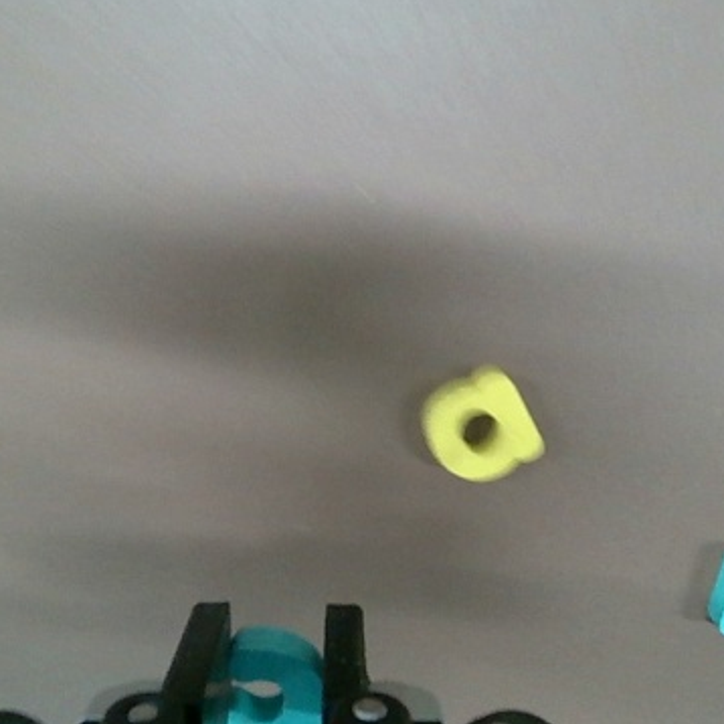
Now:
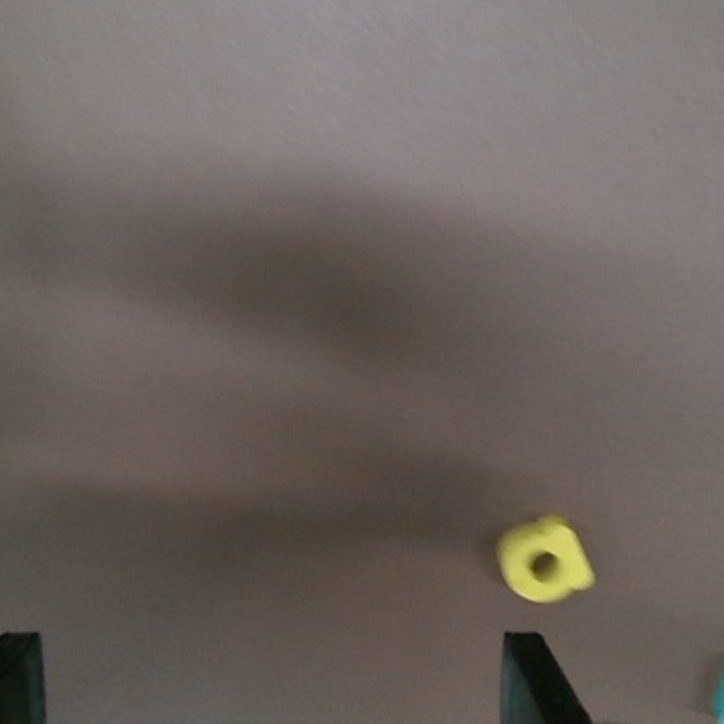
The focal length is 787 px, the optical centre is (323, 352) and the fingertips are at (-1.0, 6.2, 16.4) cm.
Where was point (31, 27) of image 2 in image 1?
out of view
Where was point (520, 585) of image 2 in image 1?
[450, 457]
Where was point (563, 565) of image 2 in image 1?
[504, 430]
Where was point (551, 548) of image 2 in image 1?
[489, 408]
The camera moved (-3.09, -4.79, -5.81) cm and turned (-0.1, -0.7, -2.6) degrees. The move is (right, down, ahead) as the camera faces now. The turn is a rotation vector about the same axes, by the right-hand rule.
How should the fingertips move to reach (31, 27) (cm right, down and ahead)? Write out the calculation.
Match in image 1: out of view, so can't triangulate
Estimated depth: about 21.1 cm
Right of the camera = (x - centre x) * depth / focal length = (31 - 323) * 21.1 / 787 = -7.8 cm
Down from the camera = (y - centre y) * depth / focal length = (27 - 352) * 21.1 / 787 = -8.7 cm
Offset = (right, down, depth) - fingertips = (-7.8, -8.7, 21.1) - (-1.0, 6.2, 16.4) = (-6.8, -14.9, 4.7) cm
Would closing now pinch that exact spot? no
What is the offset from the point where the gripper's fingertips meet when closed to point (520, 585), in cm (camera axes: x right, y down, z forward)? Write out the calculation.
Match in image 1: (450, 457)
Lens distortion: small
With the camera's turn undone = (450, 457) rotated by (0.1, 0.7, 2.6) degrees = (455, 462)
Shift in y = 462 - 585 = -123 px
Pixels from centre = 462 - 352 = 110 px
Depth = (focal length * move down - pixels from centre * move ahead) / shift = (787 * (-4.79) - 110 * (-5.81)) / (-123) = (-3769.73 - (-639.1)) / (-123) = -3130.63 / (-123) = 25.5 cm
Right of the camera = (x - centre x) * depth / focal length = (520 - 323) * 25.5 / 787 = 6.4 cm
Down from the camera = (y - centre y) * depth / focal length = (585 - 352) * 25.5 / 787 = 7.5 cm
Offset = (right, down, depth) - fingertips = (6.4, 7.5, 25.5) - (-1.0, 6.2, 16.4) = (7.4, 1.3, 9.1) cm
Would closing now pinch that exact spot? no
